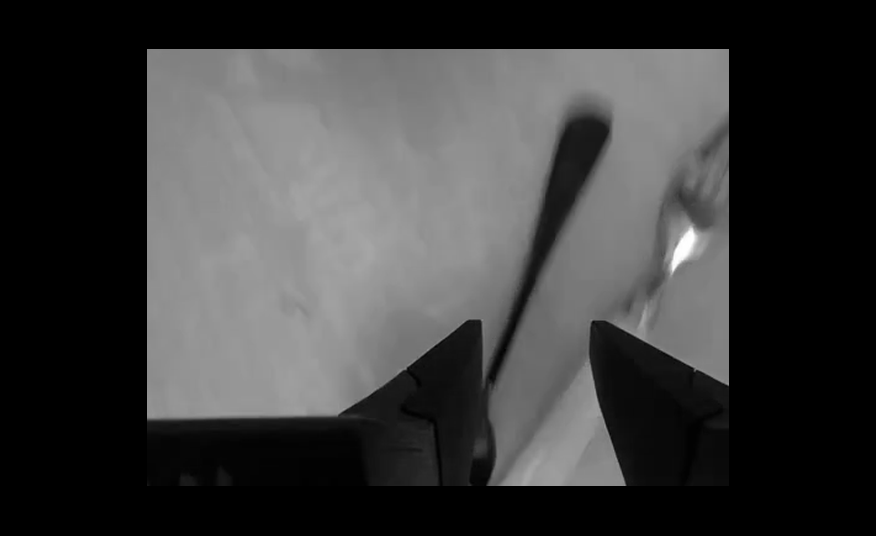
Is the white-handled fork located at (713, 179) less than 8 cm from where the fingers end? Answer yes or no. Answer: no
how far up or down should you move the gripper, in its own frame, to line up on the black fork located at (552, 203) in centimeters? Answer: 2.2 cm up
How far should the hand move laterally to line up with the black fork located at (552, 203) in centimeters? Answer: 1.3 cm right
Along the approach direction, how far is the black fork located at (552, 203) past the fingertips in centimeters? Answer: around 8.1 cm
